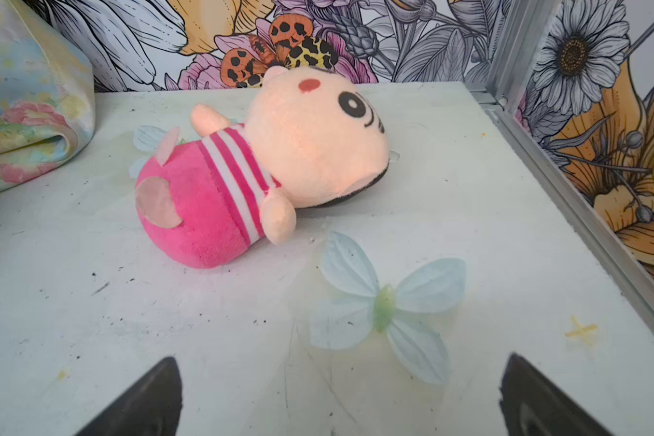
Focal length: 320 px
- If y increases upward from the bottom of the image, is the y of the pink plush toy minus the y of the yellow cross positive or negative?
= positive
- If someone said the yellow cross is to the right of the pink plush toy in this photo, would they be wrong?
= no
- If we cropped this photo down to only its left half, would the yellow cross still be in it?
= no
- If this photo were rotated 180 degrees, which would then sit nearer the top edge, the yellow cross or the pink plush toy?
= the yellow cross
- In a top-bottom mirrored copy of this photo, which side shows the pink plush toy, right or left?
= left
